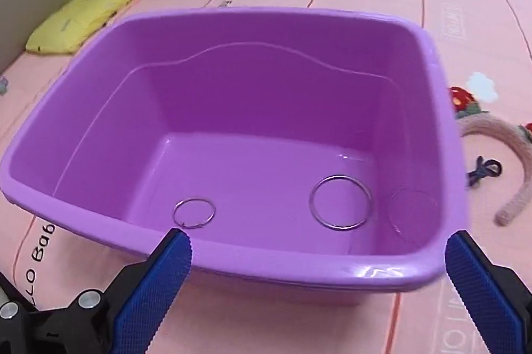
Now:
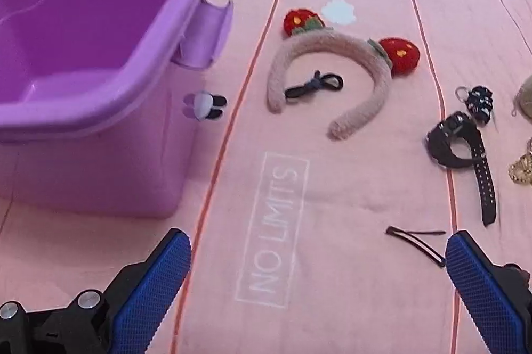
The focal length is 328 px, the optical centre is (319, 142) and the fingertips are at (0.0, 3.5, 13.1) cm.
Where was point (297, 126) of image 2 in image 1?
[469, 213]
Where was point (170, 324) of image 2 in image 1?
out of view
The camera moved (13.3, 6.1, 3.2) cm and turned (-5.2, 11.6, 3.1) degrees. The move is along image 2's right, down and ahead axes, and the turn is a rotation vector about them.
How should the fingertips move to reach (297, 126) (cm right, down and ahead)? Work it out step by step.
Match in image 1: (469, 213)
Lens distortion: too large to triangulate
Depth ≈ 36.4 cm
Right of the camera = (x − centre x) × depth ÷ focal length = (297 − 319) × 36.4 ÷ 328 = -2.4 cm
Down from the camera = (y − centre y) × depth ÷ focal length = (126 − 142) × 36.4 ÷ 328 = -1.8 cm
Offset = (right, down, depth) − fingertips = (-2.4, -1.8, 36.4) − (0.0, 3.5, 13.1) = (-2.4, -5.3, 23.3) cm
Between the fingers? no
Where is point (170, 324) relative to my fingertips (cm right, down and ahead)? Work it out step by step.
Match in image 1: out of view, so can't triangulate
Depth ≈ 22.5 cm
Right of the camera ≈ -12.6 cm
Down from the camera ≈ 15.5 cm
Offset = (right, down, depth) − fingertips = (-12.6, 15.5, 22.5) − (0.0, 3.5, 13.1) = (-12.6, 12.0, 9.4) cm
Between the fingers? no
